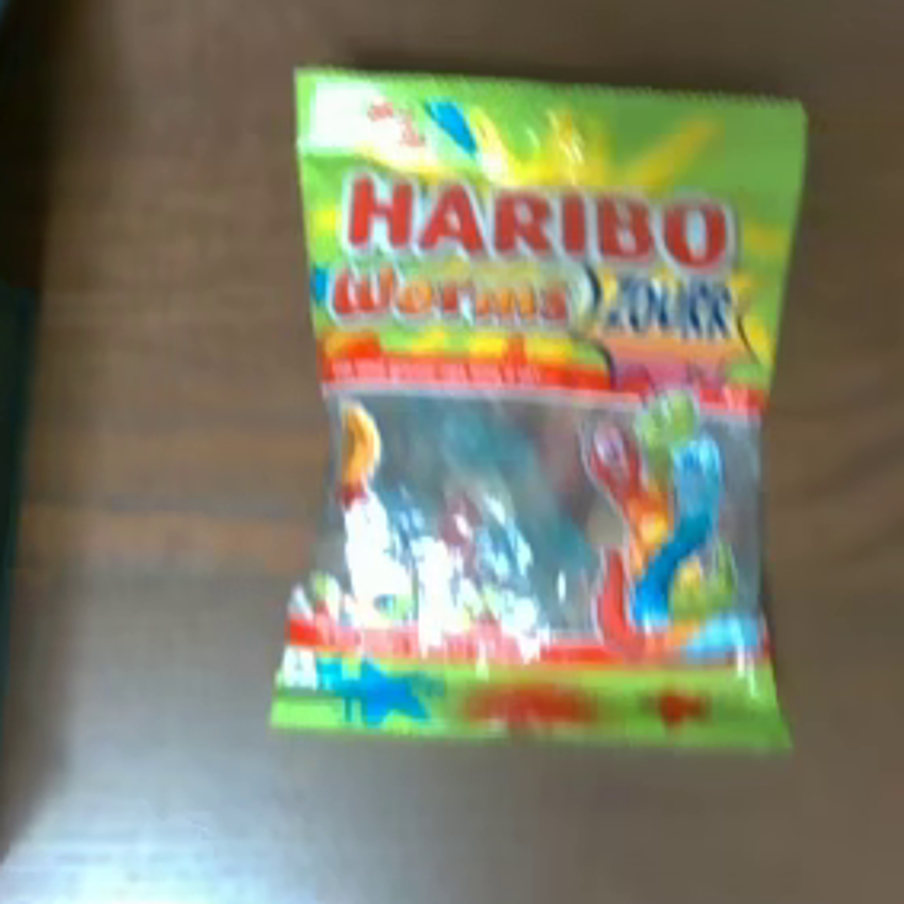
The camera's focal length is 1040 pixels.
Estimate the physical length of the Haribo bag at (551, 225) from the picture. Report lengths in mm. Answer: I make the Haribo bag at (551, 225) about 181 mm.
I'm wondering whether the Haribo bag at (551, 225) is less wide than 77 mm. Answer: No
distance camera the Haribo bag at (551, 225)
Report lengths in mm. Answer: It's about 288 mm away.
